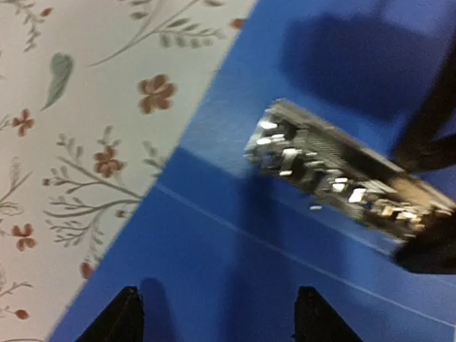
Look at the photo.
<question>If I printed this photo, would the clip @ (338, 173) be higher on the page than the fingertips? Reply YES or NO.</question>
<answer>YES.</answer>
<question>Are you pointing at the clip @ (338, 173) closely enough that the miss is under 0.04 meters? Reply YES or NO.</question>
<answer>NO.</answer>
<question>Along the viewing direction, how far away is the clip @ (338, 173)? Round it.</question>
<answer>0.12 meters.</answer>
